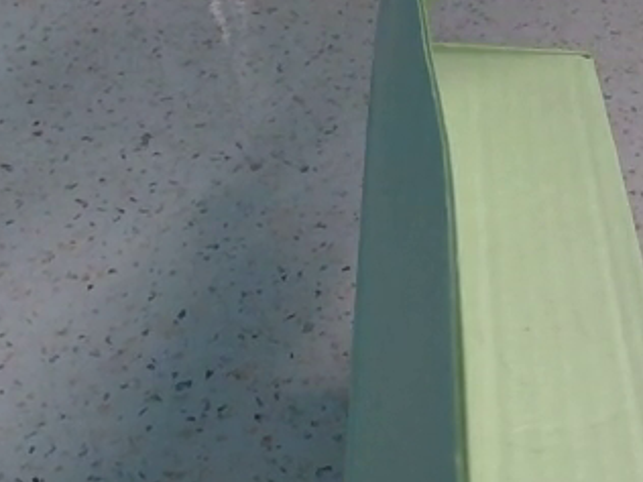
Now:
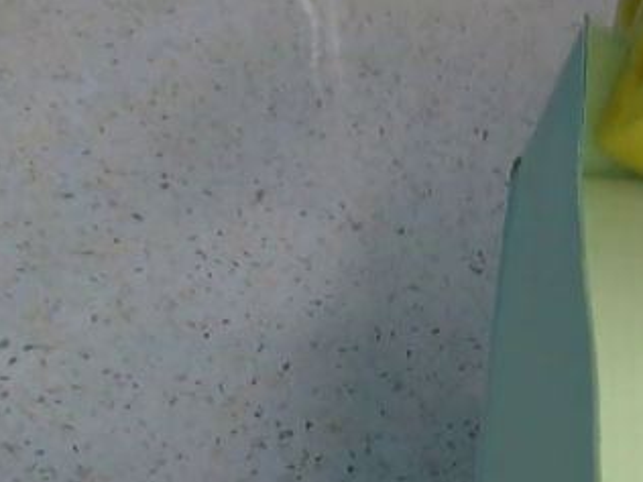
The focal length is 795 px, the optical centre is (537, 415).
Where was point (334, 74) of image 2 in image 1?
[225, 13]
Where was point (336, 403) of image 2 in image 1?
[239, 349]
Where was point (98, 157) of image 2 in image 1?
out of view
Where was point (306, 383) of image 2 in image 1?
[204, 330]
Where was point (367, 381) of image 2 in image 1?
[272, 324]
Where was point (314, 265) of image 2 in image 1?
[209, 208]
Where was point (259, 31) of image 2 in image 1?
out of view
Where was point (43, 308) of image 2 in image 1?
out of view
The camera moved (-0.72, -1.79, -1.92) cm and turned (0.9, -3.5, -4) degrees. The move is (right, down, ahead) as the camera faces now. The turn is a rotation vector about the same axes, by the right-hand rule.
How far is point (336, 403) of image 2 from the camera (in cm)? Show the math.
In image 1: (239, 349)
Lens distortion: small
Corrected for the turn = (239, 349) rotated by (-0.9, 3.5, 4) degrees = (298, 344)
Shift in y = 344 - 403 = -59 px
Pixels from centre = 344 - 415 = -71 px
Depth = (focal length * move down - pixels from centre * move ahead) / shift = (795 * (-1.79) - (-71) * (-1.92)) / (-59) = (-1423.05 - 136.32) / (-59) = -1559.37 / (-59) = 26.4 cm
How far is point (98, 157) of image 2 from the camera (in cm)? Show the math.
In image 1: out of view, so can't triangulate
Depth ~ 32.7 cm
